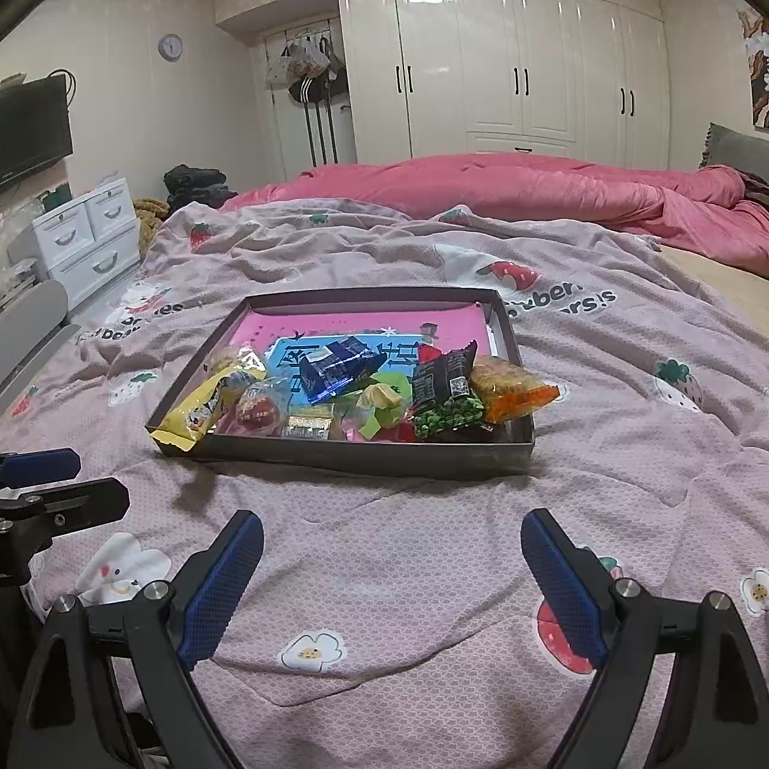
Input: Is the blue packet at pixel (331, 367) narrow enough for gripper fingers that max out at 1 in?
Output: no
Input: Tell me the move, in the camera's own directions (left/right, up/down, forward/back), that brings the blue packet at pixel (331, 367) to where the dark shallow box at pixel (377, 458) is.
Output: right by 1.5 in, then down by 2.6 in, then back by 1.8 in
